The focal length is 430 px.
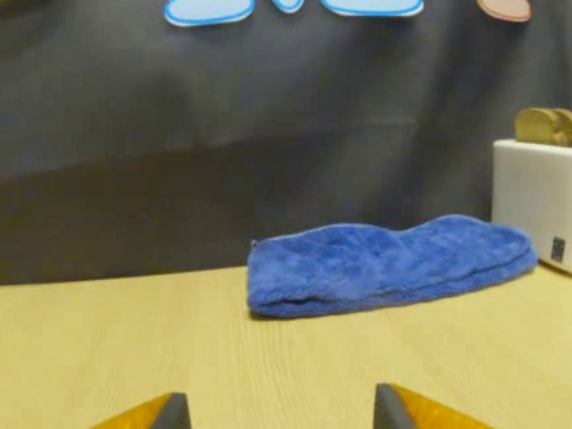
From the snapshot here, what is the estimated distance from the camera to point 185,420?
0.134 metres

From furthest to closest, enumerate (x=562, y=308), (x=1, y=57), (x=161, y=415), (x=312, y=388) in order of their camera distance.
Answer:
(x=1, y=57) → (x=562, y=308) → (x=312, y=388) → (x=161, y=415)

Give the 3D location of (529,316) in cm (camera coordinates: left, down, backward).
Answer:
(-24.5, 11.4, -36.3)

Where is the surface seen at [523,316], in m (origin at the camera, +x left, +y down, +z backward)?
(-0.239, 0.114, -0.364)

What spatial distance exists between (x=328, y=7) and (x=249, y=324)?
0.479m

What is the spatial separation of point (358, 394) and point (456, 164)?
451 millimetres

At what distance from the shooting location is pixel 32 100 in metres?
0.476

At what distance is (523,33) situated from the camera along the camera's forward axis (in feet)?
1.915

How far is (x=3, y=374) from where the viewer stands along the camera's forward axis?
11.99 inches

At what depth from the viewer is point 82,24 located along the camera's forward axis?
18.59 inches

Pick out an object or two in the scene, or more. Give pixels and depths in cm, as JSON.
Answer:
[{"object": "wooden table", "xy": [64, 366], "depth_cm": 33.2}, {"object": "blue towel", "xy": [386, 264], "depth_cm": 48.5}]

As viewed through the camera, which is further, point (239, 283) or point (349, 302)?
point (239, 283)

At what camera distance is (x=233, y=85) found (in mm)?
526

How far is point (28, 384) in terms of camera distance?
29.4 cm

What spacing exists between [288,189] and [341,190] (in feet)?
0.246

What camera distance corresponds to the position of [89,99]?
0.493 m

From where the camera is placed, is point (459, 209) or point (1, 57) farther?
point (459, 209)

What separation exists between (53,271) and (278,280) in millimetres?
343
